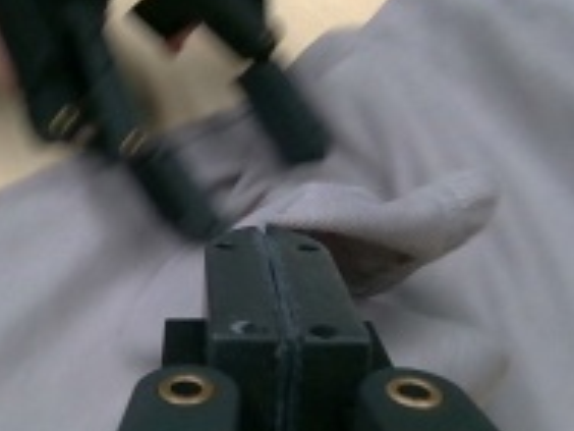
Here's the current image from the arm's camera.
Which sits further from the lens, the point at column 523, row 132 or the point at column 279, row 93? Answer in a sentence.
The farther one is the point at column 523, row 132.
Nearer to camera: the point at column 141, row 142, or the point at column 261, row 258? Tell me briefly.
the point at column 261, row 258
How long would a straight line from the point at column 261, row 258 to the point at column 312, row 368 be? Tell me briefly.
approx 3.1 cm
What's the 3D distance the point at column 141, row 142 to the point at column 523, row 132? Tell me briefly.
roughly 15.3 cm
Need depth of the point at column 526, row 377 from the camera. Tell me briefly.
Roughly 20.5 cm from the viewpoint.
